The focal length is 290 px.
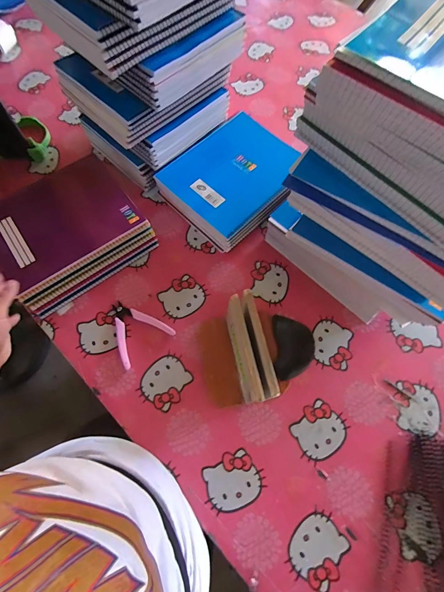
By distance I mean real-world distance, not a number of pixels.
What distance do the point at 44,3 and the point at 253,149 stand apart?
1.339 ft

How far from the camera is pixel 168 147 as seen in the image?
55.1cm

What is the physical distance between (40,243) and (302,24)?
36.62 inches

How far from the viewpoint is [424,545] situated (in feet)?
1.314

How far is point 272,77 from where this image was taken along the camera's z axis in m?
0.747

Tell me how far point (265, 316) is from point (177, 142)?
37.5 centimetres

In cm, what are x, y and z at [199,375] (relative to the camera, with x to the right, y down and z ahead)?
(-3.7, 13.2, 48.2)

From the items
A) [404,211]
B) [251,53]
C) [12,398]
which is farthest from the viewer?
[12,398]

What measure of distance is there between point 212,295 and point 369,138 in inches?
13.33

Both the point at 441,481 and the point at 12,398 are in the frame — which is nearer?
the point at 441,481

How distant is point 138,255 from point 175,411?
293 mm

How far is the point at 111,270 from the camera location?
21.30 inches

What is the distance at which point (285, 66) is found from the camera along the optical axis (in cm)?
74.7

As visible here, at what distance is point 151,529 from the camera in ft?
0.941

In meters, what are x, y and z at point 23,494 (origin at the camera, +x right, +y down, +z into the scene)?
(-0.159, 0.158, 0.230)

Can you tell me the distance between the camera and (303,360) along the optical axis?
1.542 feet

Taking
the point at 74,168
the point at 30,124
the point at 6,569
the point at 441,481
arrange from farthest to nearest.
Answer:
the point at 30,124
the point at 74,168
the point at 441,481
the point at 6,569

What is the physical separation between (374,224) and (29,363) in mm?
1514

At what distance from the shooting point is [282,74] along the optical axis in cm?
74.1

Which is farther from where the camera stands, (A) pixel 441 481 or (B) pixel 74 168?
(B) pixel 74 168

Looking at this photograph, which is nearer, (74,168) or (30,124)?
(74,168)

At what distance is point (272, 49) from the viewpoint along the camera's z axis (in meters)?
0.790

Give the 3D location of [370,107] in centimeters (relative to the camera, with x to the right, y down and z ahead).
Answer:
(12.8, -16.2, 24.8)
